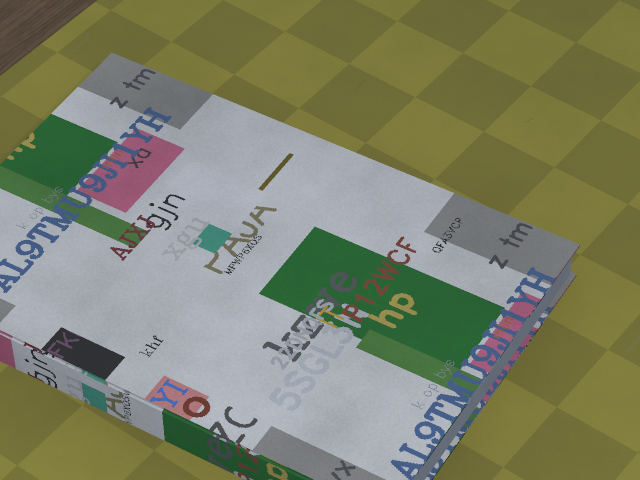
Point (x=235, y=428) appears at a camera distance of 0.734m.
The camera sees point (x=242, y=192) at a depth of 0.812m.
From where the picture was taken, point (x=310, y=28) is about 0.902m away.
The depth of point (x=75, y=110) is 0.844m.
From where the picture was taken, point (x=389, y=93) is about 0.874m away.
From the viewpoint of this photo, point (x=126, y=251) is 0.792m away.
The camera sees point (x=297, y=220) at a depth of 0.802m.
